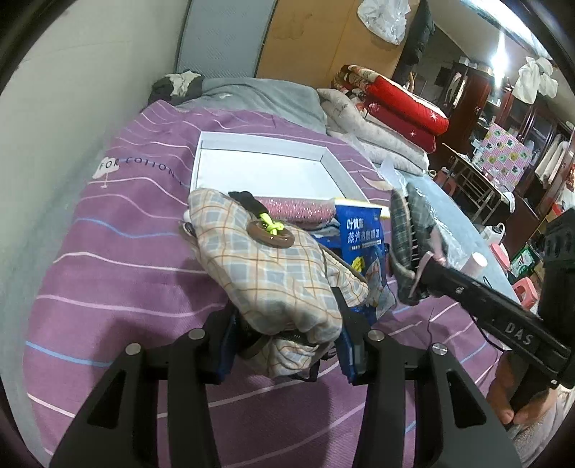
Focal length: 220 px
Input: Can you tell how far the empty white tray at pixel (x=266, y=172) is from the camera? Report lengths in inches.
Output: 14.8
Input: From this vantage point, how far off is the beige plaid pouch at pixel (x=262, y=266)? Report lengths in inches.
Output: 3.2
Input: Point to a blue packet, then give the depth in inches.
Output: (x=363, y=237), 7.9 inches
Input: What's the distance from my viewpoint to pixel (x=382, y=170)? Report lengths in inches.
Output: 22.6
